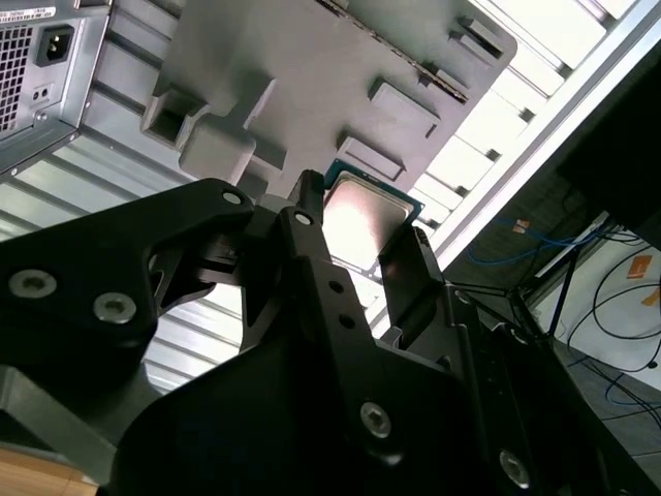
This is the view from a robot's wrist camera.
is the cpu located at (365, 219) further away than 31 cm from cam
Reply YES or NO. NO
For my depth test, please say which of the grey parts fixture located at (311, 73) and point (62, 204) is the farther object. point (62, 204)
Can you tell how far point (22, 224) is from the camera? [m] 0.380 m
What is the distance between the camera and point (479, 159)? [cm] 34.9 cm
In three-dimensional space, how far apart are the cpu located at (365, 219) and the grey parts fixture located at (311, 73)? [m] 0.198 m
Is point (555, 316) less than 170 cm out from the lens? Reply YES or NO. YES
